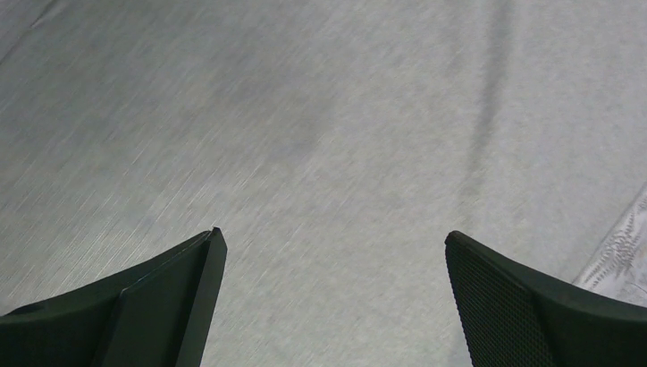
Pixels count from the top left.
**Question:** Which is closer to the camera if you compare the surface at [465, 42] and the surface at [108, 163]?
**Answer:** surface at [108, 163]

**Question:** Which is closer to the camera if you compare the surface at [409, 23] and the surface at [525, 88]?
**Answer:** surface at [409, 23]

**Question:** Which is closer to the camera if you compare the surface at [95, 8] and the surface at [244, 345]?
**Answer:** surface at [95, 8]

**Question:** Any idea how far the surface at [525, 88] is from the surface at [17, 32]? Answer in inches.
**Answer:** 11.9

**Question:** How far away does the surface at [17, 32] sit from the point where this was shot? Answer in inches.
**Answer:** 6.2

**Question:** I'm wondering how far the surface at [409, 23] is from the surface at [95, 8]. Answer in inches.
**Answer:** 6.3

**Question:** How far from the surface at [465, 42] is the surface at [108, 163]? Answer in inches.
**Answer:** 8.6

